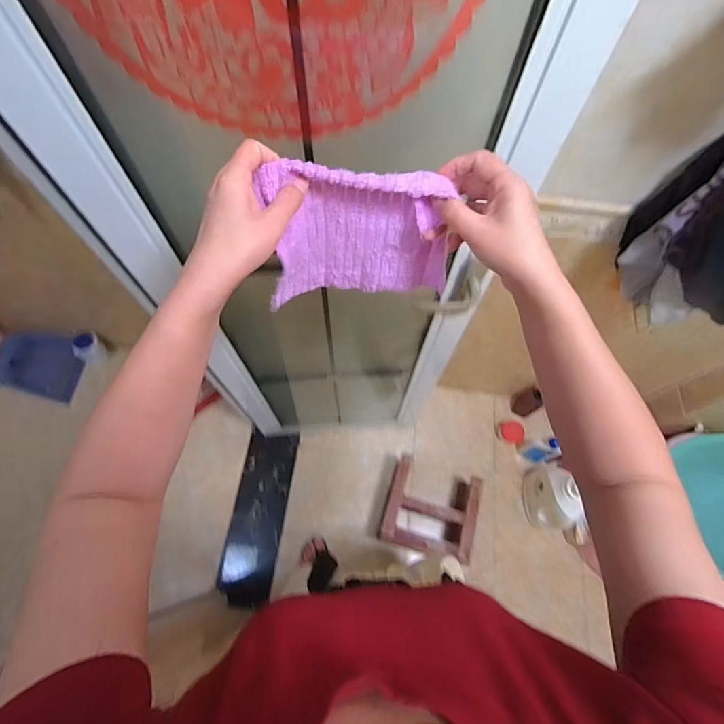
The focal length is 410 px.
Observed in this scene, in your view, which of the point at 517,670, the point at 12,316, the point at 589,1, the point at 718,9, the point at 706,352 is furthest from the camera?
the point at 12,316

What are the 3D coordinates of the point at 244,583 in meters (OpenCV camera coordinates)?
(-0.350, 0.662, 1.237)

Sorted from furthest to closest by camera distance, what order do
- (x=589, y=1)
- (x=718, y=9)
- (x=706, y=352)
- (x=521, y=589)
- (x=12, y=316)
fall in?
(x=12, y=316) → (x=521, y=589) → (x=706, y=352) → (x=718, y=9) → (x=589, y=1)

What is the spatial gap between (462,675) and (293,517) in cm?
117.0

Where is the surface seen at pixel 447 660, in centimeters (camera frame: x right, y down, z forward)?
(5.3, 18.6, 25.9)

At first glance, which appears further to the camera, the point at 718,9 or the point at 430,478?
the point at 430,478

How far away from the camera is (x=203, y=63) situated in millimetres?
350

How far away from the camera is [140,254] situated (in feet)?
1.87

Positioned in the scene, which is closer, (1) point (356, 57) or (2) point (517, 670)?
(2) point (517, 670)

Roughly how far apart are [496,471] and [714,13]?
1.23 metres

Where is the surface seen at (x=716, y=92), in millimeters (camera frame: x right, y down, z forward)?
(457, -348, 535)

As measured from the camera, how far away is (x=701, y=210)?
0.60 m

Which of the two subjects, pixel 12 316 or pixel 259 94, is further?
pixel 12 316

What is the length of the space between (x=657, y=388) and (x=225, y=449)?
4.631 feet

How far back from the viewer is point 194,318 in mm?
320

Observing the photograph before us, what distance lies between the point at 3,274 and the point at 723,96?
169.9 cm

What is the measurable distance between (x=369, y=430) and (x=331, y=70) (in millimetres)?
1211

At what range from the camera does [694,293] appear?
2.117 ft

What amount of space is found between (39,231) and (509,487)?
1.60 metres

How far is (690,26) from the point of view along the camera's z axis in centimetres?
46.8

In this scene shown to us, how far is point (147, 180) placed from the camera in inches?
18.72

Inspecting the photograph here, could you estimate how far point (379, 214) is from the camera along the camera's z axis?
401 millimetres

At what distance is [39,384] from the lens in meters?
1.65
